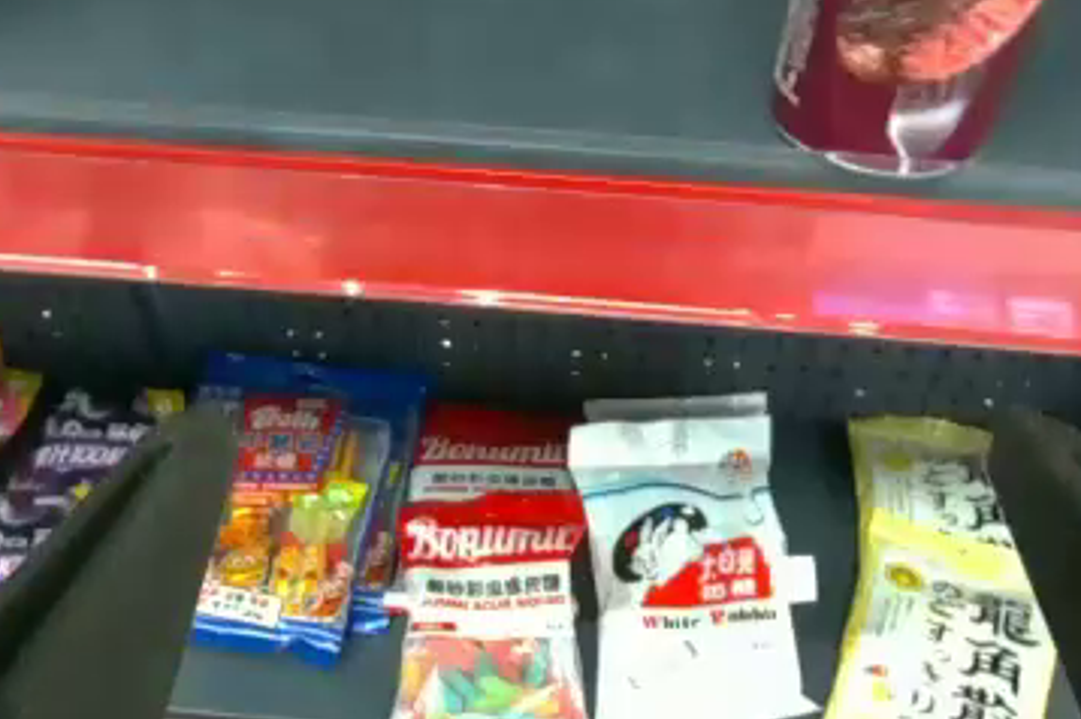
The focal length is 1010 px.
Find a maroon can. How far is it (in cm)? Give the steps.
Position in the image: (913, 34)
Edges: (780, 54), (1022, 54)
Span in pixels = 1022 - 780 = 242 px
Actual span: about 6.1 cm
Depth = focal length * actual span / span in pixels = 1010 * 6.1 / 242 = 25.5 cm
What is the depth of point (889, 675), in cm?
62.3
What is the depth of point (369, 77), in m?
0.307
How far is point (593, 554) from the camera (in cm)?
66.0
